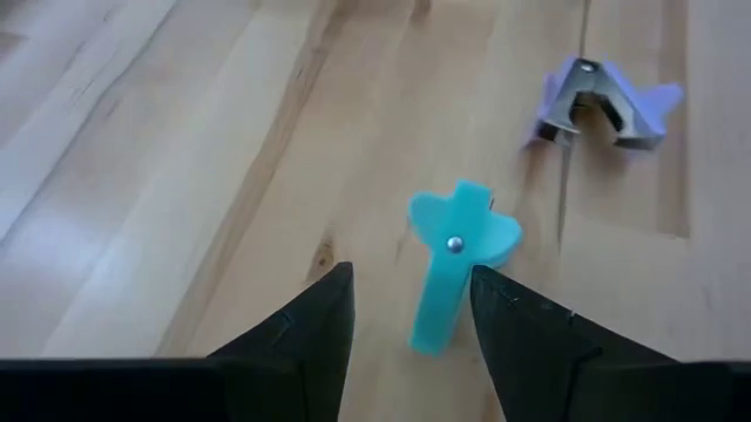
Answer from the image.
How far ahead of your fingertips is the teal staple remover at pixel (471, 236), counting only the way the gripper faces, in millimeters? Around 14mm forward.
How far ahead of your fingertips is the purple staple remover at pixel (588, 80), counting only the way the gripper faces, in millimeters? Around 68mm forward.
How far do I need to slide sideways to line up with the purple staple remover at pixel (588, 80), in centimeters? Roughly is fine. That's 8cm to the right.
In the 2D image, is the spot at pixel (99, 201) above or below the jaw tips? In the 2D image, the spot at pixel (99, 201) is above the jaw tips.
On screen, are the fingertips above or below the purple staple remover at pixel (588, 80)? The fingertips appear below the purple staple remover at pixel (588, 80) in the 2D image.
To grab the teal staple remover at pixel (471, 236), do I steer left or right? It's right for the teal staple remover at pixel (471, 236).
